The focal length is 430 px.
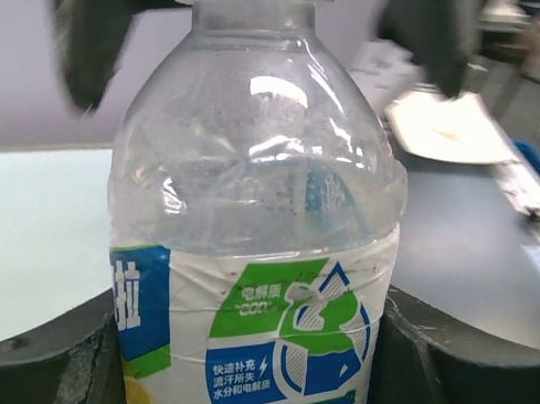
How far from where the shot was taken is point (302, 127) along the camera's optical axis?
83 mm

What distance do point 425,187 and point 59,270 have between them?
1.944ft

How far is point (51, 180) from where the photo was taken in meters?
0.647

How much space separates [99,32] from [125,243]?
0.265ft

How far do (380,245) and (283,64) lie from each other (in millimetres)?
42

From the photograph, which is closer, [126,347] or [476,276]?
[126,347]

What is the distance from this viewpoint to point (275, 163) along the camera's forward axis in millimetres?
80

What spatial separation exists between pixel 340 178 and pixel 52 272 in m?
0.559

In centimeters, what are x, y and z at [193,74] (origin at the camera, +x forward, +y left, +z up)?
(8.7, 1.5, 2.6)

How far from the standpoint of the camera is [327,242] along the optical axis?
0.083m

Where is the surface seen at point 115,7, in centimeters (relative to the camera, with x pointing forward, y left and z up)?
(14.6, 5.2, 6.6)

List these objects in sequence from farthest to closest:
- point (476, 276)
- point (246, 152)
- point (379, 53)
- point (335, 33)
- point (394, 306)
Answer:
1. point (335, 33)
2. point (476, 276)
3. point (379, 53)
4. point (394, 306)
5. point (246, 152)

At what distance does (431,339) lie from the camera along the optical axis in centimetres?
8.0

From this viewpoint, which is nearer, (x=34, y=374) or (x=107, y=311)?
(x=34, y=374)

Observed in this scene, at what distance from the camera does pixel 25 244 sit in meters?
0.569

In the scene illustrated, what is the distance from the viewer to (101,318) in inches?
3.57

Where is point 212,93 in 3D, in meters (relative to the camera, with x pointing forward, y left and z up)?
(0.084, 0.011, 0.021)

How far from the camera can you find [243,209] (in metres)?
0.078

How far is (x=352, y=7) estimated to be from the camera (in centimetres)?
67.7

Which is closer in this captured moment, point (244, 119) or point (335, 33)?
point (244, 119)

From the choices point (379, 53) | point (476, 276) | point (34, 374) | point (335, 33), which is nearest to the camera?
point (34, 374)

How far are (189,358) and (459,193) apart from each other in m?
0.758
